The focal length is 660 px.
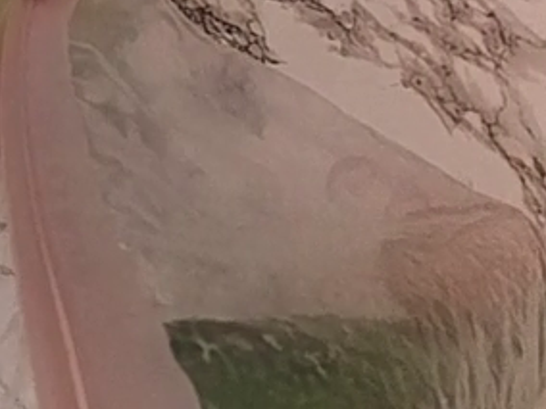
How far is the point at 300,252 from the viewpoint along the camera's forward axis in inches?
15.68

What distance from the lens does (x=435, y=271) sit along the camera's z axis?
15.25 inches

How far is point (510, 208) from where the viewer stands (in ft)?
1.285

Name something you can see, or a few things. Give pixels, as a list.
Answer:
- pink zipper strip (81, 383)
- green cucumber (352, 402)

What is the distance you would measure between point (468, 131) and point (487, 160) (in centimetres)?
2.2

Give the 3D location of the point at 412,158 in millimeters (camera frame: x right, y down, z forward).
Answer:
(87, -28, 408)

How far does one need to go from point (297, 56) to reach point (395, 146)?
91 mm

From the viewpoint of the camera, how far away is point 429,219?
1.313 ft

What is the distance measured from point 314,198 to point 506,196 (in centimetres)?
12.0

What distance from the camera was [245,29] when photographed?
45.0 centimetres

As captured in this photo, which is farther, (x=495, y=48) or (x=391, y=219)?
(x=495, y=48)

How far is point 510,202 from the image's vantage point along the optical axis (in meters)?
0.393

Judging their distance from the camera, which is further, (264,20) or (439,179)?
(264,20)

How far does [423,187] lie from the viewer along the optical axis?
1.324 ft

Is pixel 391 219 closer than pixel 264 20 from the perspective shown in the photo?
Yes

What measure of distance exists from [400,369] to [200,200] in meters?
0.157

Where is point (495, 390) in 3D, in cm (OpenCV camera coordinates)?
(12.9, 10.2, 35.4)

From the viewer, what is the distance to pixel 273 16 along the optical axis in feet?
1.484
